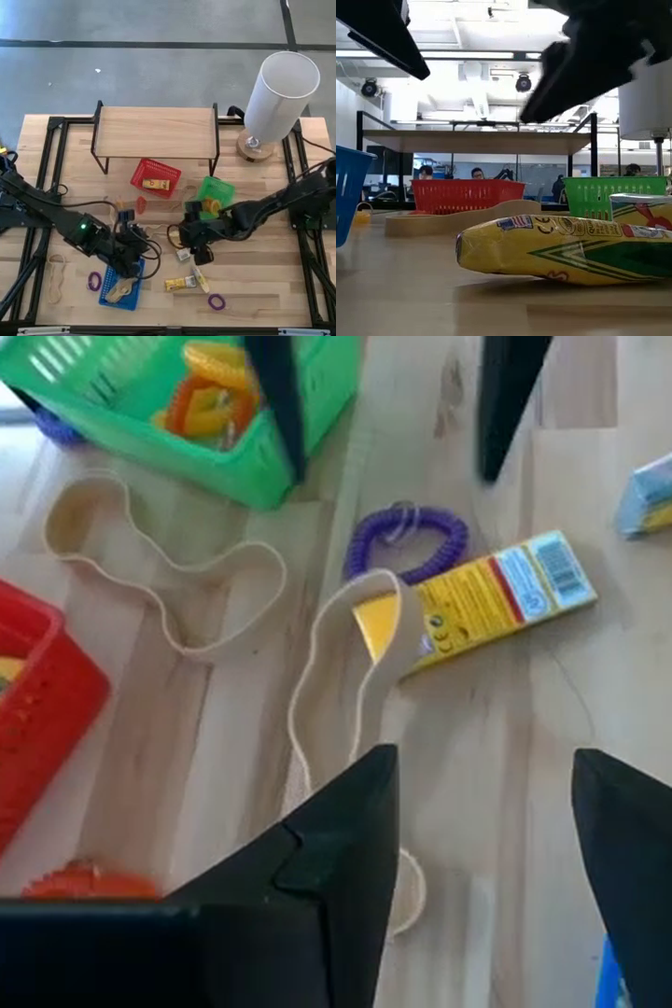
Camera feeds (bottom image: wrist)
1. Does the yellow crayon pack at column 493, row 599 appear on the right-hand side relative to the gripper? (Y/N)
Y
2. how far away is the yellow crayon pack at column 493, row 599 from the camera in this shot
25.0 cm
